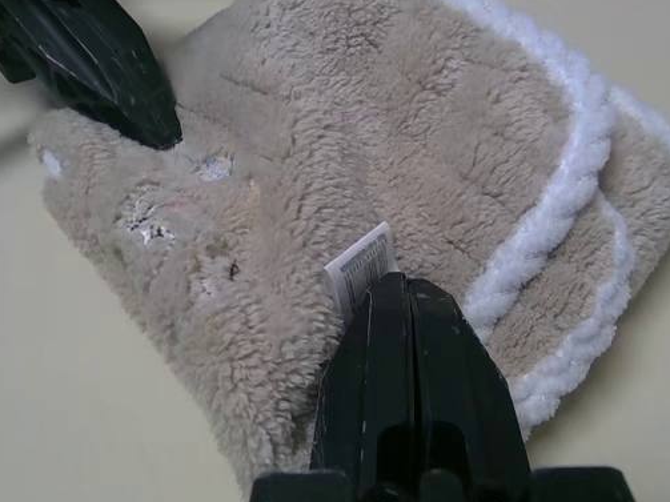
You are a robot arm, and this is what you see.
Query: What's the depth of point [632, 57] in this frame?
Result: Approximately 22cm.
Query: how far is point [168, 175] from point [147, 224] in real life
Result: Around 2cm.
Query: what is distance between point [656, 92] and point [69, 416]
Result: Roughly 23cm in a straight line.
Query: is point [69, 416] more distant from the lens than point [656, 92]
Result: No
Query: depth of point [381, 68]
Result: 15cm or so.
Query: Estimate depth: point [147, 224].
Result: Close to 13cm.
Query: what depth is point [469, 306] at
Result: Maybe 12cm.
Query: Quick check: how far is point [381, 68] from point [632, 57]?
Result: About 13cm apart.
